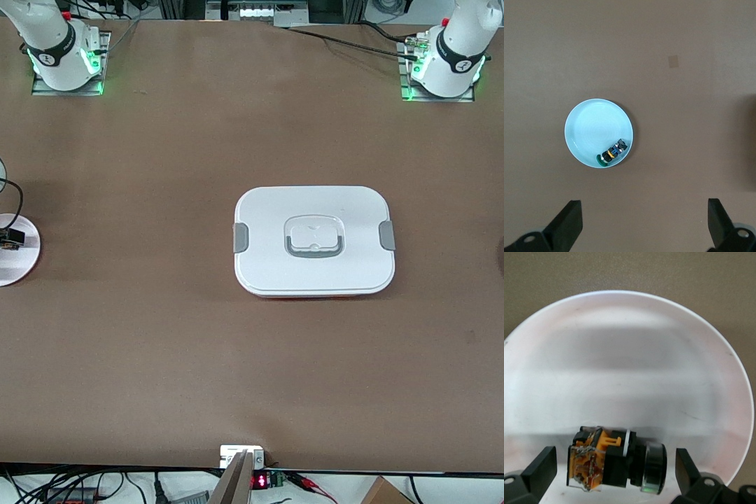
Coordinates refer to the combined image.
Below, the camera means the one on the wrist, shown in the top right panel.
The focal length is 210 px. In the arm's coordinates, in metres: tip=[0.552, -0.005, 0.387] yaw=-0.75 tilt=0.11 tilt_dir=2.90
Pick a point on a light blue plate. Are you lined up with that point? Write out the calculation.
Light blue plate: at (592, 128)
Going straight down, the gripper lands at: (670, 124)
Error right in the image ≈ -0.212 m
Error up in the image ≈ -0.009 m
Image right, in the arm's axes = (cos(yaw), sin(yaw)) = (cos(-0.75), sin(-0.75)) = (0.732, -0.682)
Image up, in the arm's axes = (-sin(yaw), cos(yaw)) = (0.682, 0.732)
Move = error right × image right + error up × image up = -0.212 × (0.732, -0.682) + (-0.009) × (0.682, 0.732) = (-0.161, 0.138) m
Goal = tip + move = (0.552, -0.005) + (-0.161, 0.138) = (0.391, 0.133) m
Length of the move = √((-0.161)² + 0.138²) = 0.212 m
Lined up (within 0.02 m)? 0.212 ≥ 0.02, so no
